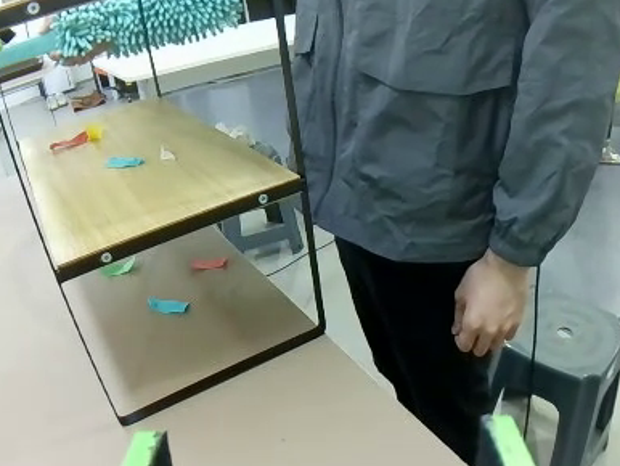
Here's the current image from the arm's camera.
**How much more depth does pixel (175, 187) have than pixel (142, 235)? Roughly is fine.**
About 7cm.

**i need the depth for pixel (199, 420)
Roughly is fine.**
About 46cm.

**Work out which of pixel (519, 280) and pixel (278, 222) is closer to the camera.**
Pixel (519, 280).

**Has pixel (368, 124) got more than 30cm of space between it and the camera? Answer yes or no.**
Yes.

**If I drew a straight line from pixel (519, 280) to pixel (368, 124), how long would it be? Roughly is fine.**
About 23cm.

